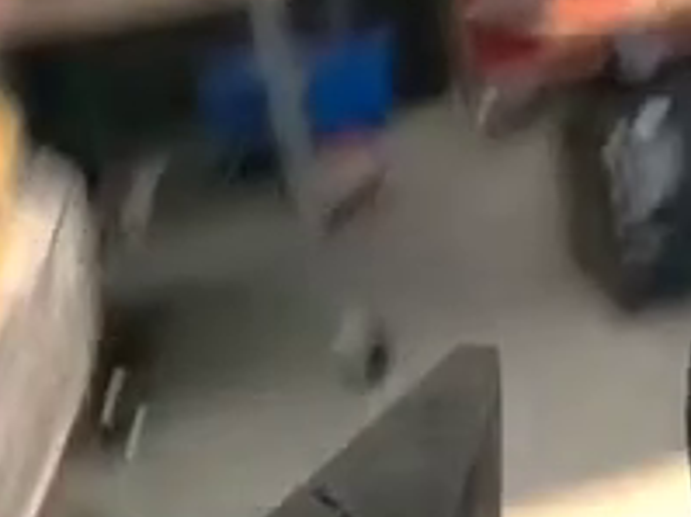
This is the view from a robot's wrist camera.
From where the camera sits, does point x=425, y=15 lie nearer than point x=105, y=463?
Nope
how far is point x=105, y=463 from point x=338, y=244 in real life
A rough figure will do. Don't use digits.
One hundred twenty-four centimetres
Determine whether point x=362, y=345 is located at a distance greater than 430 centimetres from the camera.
Nope
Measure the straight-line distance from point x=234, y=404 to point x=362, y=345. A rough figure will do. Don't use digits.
Thirty-three centimetres
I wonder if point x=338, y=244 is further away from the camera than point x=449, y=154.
Nope
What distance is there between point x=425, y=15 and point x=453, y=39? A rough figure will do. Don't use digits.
Thirteen centimetres
